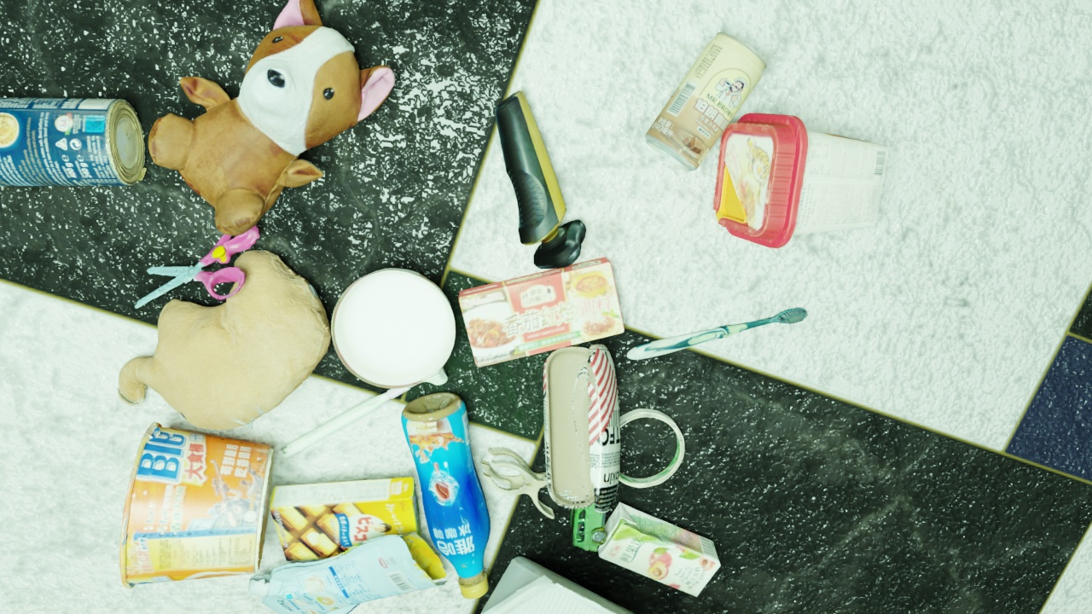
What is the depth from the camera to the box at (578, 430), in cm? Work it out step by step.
Edge pixels: (579, 346), (579, 509)
Physical size across the line of sight ~ 16.2 cm
Apparent size = 509 - 346 = 163 px
Focal length ~ 780 px
Distance = focal length * physical size / apparent size = 780 * 16.2 / 163 = 77.5 cm
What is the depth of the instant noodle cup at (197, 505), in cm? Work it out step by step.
Edge pixels: (159, 425), (159, 581)
Physical size across the line of sight ~ 14.8 cm
Apparent size = 581 - 425 = 156 px
Distance = focal length * physical size / apparent size = 780 * 14.8 / 156 = 74.0 cm
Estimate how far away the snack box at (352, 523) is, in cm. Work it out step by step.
Edge pixels: (275, 524), (416, 514)
Physical size across the line of sight ~ 14.4 cm
Apparent size = sqrt((416 - 275)**2 + (524 - 514)**2) = 141 px
Distance = focal length * physical size / apparent size = 780 * 14.4 / 141 = 79.7 cm
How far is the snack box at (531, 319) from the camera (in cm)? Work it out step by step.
Edge pixels: (466, 330), (618, 295)
Physical size across the line of sight ~ 15.5 cm
Apparent size = sqrt((618 - 466)**2 + (330 - 295)**2) = 156 px
Distance = focal length * physical size / apparent size = 780 * 15.5 / 156 = 77.5 cm
